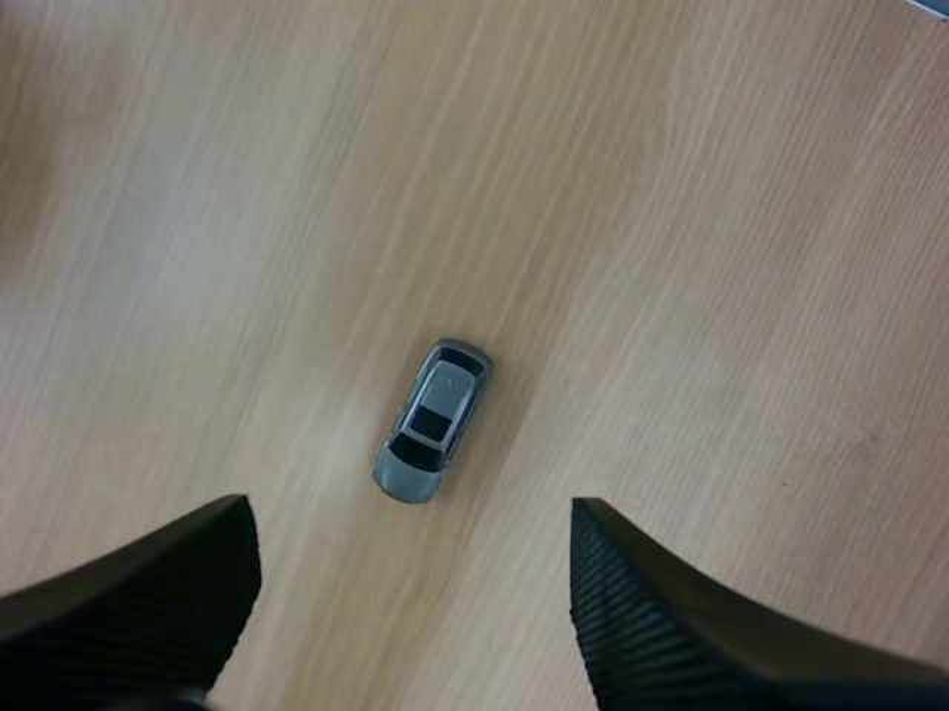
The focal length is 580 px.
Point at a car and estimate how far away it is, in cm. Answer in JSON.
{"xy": [450, 385], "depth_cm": 21.7}
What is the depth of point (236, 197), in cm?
22.4
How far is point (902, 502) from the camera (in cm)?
25.1
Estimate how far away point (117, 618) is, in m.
0.07
